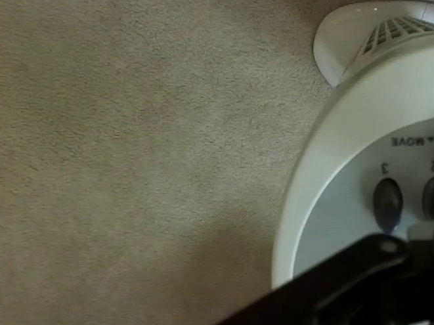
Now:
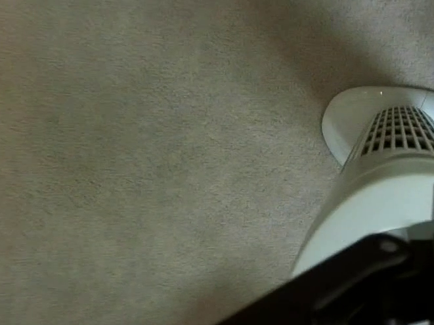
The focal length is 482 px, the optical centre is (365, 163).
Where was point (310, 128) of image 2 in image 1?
[301, 55]
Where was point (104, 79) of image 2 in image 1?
[69, 18]
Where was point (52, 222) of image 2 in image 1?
[40, 177]
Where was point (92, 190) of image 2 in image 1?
[77, 141]
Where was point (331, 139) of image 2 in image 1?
[325, 64]
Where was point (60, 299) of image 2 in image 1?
[61, 255]
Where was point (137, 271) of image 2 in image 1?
[136, 221]
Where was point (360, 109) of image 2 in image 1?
[354, 30]
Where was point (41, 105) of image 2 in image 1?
[5, 52]
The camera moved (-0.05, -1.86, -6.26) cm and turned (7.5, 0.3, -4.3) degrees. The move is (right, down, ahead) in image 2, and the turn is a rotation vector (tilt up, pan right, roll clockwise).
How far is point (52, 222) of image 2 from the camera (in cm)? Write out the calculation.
In image 1: (40, 177)
Lens distortion: small
Corrected for the turn = (40, 177) rotated by (-7.5, -0.3, 4.3) degrees = (31, 216)
Parallax in x = 31 - 52 = -21 px
Pixels from centre = 31 - 365 = -334 px
Depth = (focal length * move right - pixels from centre * move ahead) / parallax = (482 * (-0.05) - (-334) * (-6.26)) / (-21) = (-24.1 - 2090.84) / (-21) = -2114.94 / (-21) = 100.7 cm
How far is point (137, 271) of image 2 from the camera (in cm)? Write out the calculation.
In image 1: (136, 221)
Lens distortion: small
Corrected for the turn = (136, 221) rotated by (-7.5, -0.3, 4.3) degrees = (122, 268)
Parallax in x = 122 - 137 = -15 px
Pixels from centre = 122 - 365 = -243 px
Depth = (focal length * move right - pixels from centre * move ahead) / parallax = (482 * (-0.05) - (-243) * (-6.26)) / (-15) = (-24.1 - 1521.18) / (-15) = -1545.28 / (-15) = 103.0 cm
